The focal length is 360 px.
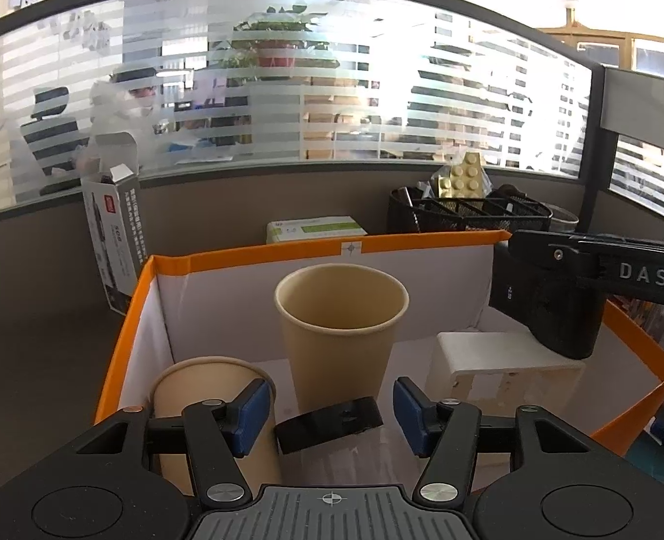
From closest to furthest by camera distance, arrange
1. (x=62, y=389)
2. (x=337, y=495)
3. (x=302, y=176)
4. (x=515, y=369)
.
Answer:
(x=337, y=495), (x=515, y=369), (x=62, y=389), (x=302, y=176)

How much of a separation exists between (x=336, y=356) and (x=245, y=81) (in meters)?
0.28

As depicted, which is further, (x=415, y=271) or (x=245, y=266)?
(x=415, y=271)

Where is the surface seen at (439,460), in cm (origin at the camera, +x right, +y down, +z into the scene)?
(2.3, 4.0, 6.7)

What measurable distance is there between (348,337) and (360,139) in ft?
0.89

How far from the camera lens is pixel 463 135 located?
16.21 inches

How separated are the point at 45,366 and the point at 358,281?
299 mm

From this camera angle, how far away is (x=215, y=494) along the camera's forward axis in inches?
2.24

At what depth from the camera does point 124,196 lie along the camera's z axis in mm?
259

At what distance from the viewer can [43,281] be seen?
31.2 centimetres

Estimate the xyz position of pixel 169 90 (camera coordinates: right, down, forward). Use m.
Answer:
(-0.154, -0.175, 0.294)

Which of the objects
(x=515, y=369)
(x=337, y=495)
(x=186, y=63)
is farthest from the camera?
(x=186, y=63)

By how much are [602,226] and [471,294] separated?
414 mm

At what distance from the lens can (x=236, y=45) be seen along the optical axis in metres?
0.29

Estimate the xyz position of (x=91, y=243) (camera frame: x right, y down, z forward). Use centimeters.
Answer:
(-24.9, -3.2, 31.8)

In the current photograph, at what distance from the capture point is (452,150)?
41.6 cm

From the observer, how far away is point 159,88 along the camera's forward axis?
0.29 m

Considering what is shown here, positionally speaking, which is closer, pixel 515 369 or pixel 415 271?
pixel 515 369

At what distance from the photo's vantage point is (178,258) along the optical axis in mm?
226

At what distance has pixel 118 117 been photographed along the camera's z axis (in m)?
0.29

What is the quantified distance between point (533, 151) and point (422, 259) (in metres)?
0.33

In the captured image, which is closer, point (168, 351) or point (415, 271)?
point (168, 351)

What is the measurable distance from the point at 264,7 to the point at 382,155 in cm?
20.8
